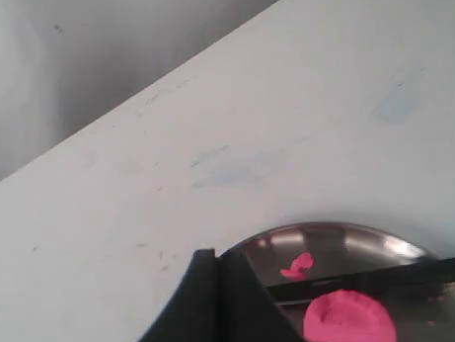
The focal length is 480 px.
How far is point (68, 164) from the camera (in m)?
0.60
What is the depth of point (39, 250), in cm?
50.9
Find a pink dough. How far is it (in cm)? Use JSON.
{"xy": [345, 318], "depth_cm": 37.3}
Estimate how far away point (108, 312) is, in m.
0.44
